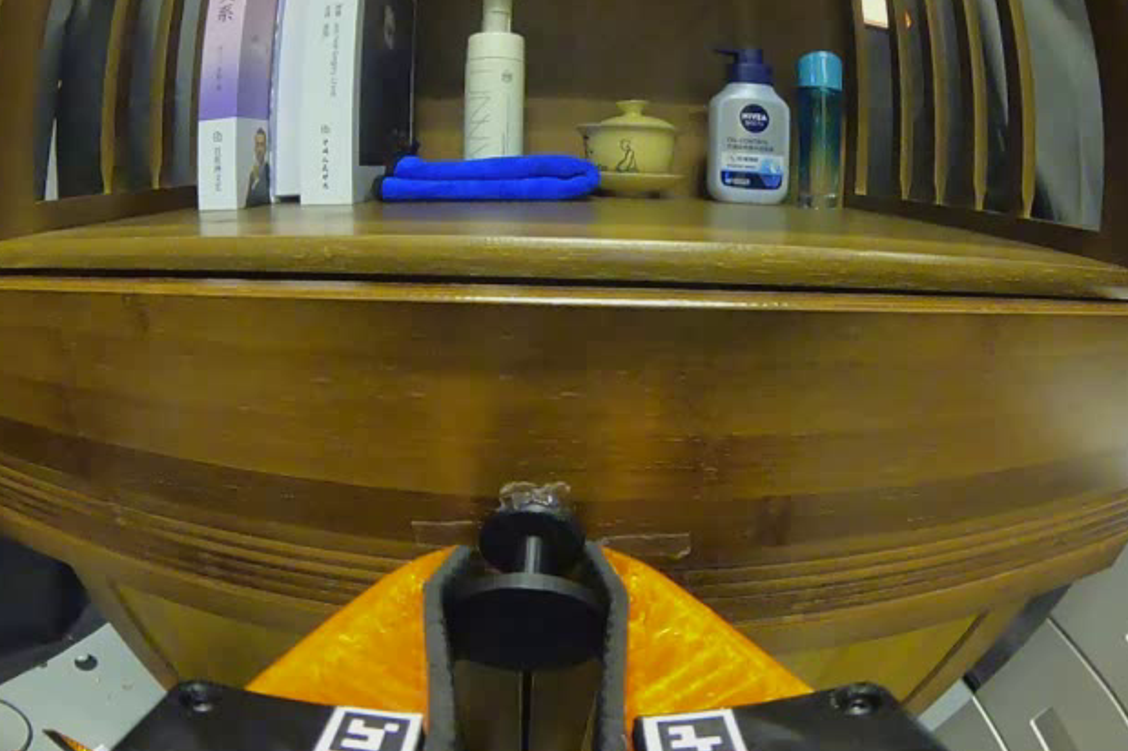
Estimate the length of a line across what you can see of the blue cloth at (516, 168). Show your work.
Physical span ≈ 12.5 cm
Opposite edges: (392, 168), (594, 168)
Apparent span = 594 - 392 = 202 px
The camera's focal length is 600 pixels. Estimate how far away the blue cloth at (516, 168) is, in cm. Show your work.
Distance from the camera = focal length × physical span / apparent span = 600 × 12.5 / 202 = 37.1 cm
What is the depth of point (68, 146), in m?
0.272
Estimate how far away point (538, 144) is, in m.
0.499
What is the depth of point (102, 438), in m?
0.179
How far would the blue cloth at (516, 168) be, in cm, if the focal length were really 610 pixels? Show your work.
Distance from the camera = focal length × physical span / apparent span = 610 × 12.5 / 202 = 37.7 cm
